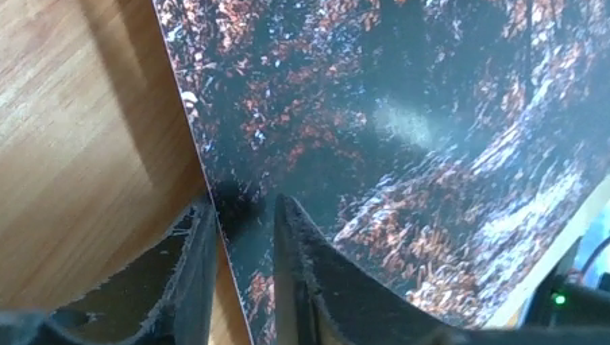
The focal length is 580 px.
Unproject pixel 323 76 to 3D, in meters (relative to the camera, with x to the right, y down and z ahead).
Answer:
(0.004, -0.026, 0.155)

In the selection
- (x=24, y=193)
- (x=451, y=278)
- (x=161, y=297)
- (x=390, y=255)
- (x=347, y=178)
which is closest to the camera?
(x=161, y=297)

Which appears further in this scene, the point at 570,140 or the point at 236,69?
the point at 570,140

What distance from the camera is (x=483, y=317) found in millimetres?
315

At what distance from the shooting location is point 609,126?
363 mm

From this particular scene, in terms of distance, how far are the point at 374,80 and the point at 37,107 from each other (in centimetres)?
10.0

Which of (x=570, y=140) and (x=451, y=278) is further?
(x=570, y=140)

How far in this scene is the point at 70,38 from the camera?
0.107 meters

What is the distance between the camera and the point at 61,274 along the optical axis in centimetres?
11.9

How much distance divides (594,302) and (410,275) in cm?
37.6

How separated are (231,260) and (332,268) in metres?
0.060

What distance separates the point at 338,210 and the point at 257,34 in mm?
70

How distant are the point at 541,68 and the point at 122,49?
0.206m

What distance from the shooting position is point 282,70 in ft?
0.465

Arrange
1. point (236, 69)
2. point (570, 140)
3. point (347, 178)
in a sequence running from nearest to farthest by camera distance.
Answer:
point (236, 69)
point (347, 178)
point (570, 140)

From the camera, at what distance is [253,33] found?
13.0 cm

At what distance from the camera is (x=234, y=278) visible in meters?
0.155

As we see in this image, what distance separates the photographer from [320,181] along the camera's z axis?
169 mm

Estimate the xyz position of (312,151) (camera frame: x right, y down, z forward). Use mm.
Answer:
(2, -6, 161)

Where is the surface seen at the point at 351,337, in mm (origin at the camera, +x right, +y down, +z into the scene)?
(5, 18, 67)

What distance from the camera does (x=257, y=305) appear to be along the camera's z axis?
0.165 m

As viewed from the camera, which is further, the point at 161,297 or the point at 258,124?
the point at 258,124

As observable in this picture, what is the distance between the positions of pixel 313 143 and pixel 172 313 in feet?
0.298
